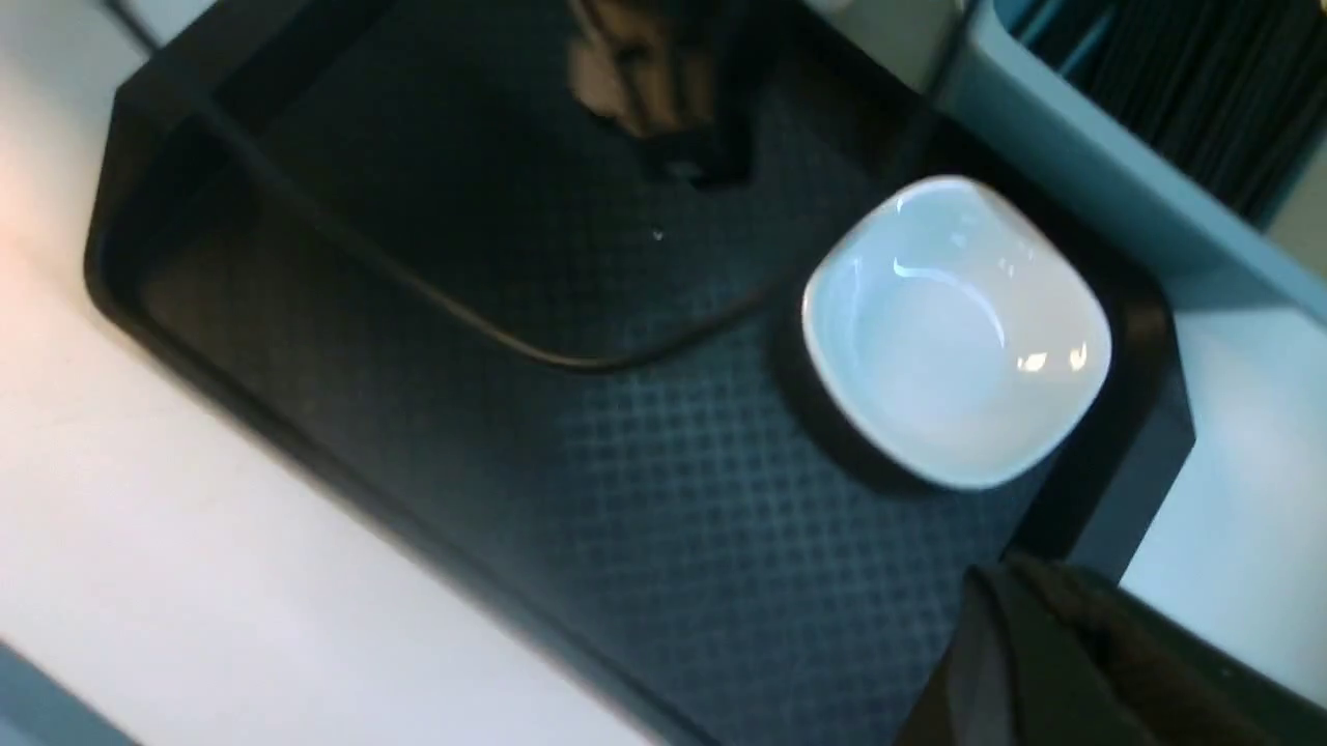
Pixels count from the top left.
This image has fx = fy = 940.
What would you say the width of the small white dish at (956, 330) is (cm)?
Looks like 12.9 centimeters.
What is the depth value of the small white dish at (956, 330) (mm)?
434 millimeters from the camera.
